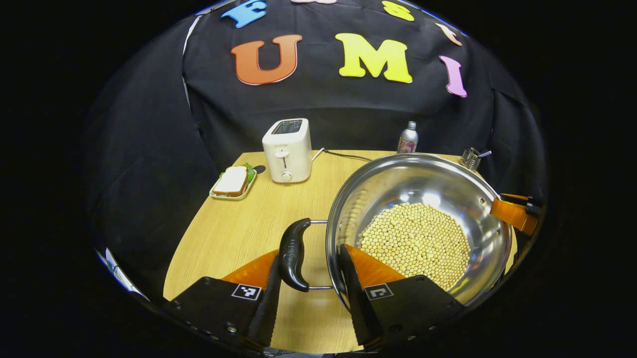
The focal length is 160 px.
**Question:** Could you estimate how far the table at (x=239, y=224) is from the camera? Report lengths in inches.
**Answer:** Its depth is about 13.6 in.

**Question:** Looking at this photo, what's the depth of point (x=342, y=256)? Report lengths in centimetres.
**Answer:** Close to 12.3 cm.

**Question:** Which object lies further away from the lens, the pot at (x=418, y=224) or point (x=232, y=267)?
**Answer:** Farther: point (x=232, y=267)

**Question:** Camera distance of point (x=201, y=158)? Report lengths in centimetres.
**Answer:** Estimated at 60.9 cm.

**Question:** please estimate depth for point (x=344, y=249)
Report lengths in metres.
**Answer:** 0.131 m.

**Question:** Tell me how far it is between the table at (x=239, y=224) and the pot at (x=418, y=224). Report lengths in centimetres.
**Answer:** That's roughly 37.6 cm.

